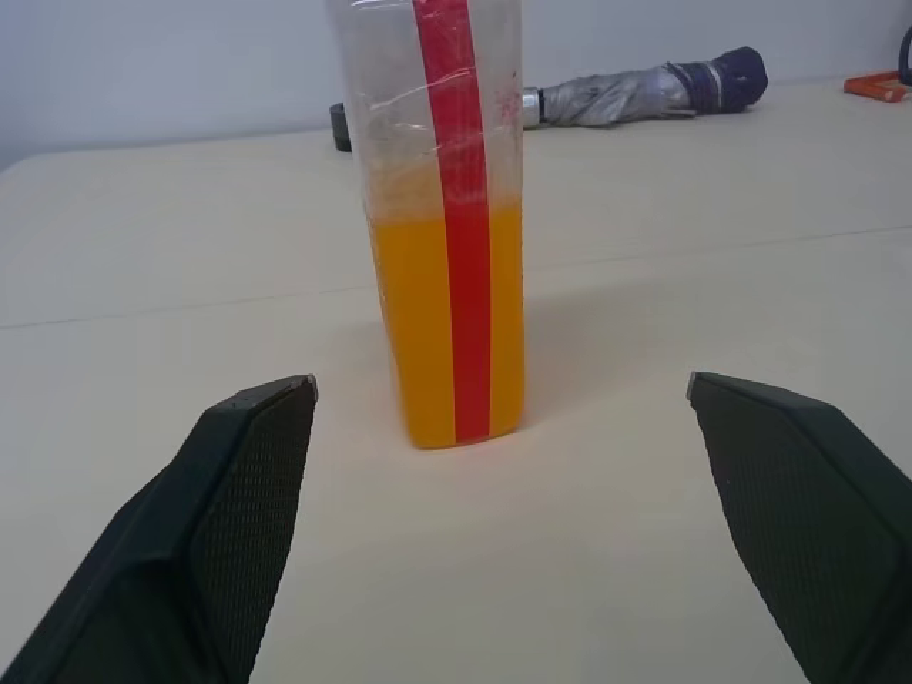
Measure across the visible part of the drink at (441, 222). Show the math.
Physical size ≈ 4.5 cm
Edge pixels: (369, 225), (522, 219)
Size in the image = √((522 - 369)² + (225 - 219)²) = 153 px
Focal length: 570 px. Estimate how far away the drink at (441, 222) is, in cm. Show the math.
Distance = focal length · physical size / size in the image = 570 · 4.5 / 153 = 16.8 cm
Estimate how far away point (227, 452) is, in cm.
6.9
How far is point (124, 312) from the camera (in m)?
0.302
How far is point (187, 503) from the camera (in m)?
0.061
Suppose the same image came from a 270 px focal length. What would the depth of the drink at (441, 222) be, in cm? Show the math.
Distance = focal length · physical size / size in the image = 270 · 4.5 / 153 = 7.9 cm
